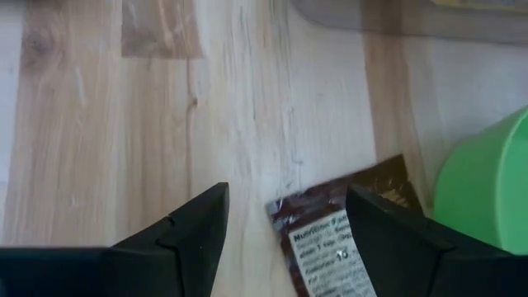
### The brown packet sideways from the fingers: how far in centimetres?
1.1 cm to the right

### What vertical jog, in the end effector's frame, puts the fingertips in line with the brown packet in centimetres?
2.1 cm down

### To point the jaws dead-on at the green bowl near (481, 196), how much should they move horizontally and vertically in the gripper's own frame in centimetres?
7.9 cm to the right, 0.1 cm down

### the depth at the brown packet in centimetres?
13.3 cm

